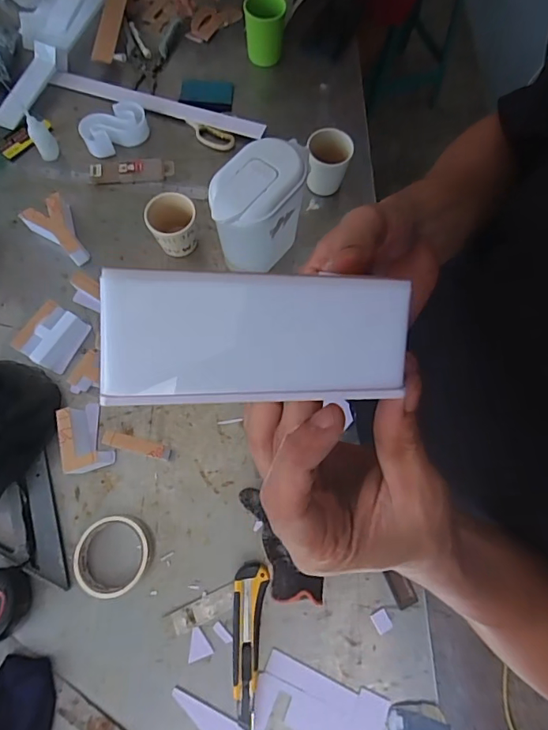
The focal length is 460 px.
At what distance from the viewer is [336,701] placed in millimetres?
596

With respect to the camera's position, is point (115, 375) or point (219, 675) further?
point (219, 675)

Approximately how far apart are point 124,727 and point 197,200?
0.73 m

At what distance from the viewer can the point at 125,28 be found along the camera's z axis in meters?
0.85

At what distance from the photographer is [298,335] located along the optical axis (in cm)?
16.4

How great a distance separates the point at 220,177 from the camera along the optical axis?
56.1 centimetres

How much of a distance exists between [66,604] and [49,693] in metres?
0.09

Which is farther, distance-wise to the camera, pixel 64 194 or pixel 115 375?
pixel 64 194

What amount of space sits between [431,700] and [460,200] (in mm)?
586

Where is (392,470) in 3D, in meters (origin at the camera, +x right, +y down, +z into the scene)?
(0.051, 0.043, 0.201)

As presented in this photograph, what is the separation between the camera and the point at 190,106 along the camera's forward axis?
2.605ft

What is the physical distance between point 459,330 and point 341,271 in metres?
0.15

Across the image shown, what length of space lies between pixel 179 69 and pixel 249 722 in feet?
3.38

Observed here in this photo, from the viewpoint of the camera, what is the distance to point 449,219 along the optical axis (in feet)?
1.04

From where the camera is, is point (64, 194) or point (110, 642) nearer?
point (110, 642)

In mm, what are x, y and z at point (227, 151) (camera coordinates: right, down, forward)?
(-83, -390, 790)

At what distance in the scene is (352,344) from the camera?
170 mm

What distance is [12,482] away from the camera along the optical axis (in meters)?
0.62

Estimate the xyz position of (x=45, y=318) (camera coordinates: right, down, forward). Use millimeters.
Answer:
(-329, -72, 660)

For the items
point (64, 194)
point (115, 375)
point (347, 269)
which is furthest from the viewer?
point (64, 194)

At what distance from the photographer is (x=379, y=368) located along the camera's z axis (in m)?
0.17

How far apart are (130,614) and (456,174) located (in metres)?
0.61

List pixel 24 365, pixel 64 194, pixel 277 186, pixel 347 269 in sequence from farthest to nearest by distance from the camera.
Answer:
1. pixel 64 194
2. pixel 24 365
3. pixel 277 186
4. pixel 347 269
